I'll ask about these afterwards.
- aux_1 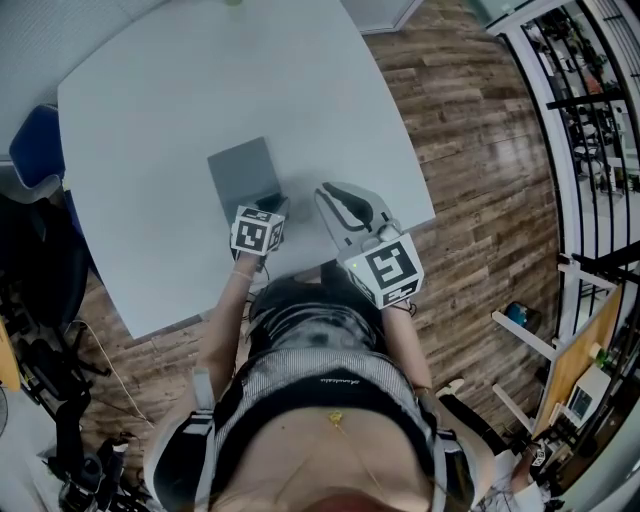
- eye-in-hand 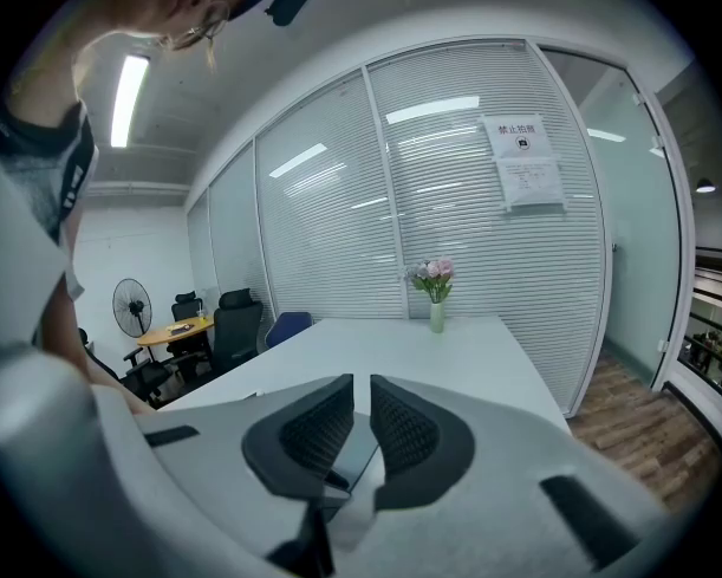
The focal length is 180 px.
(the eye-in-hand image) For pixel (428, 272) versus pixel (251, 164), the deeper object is pixel (251, 164).
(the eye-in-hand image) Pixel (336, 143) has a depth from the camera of 916 mm.
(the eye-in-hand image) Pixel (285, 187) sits 1138 mm from the camera.
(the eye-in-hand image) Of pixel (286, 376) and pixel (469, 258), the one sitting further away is pixel (469, 258).
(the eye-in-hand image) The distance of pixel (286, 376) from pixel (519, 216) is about 1142 mm.
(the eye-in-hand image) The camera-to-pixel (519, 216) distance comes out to 612 mm.
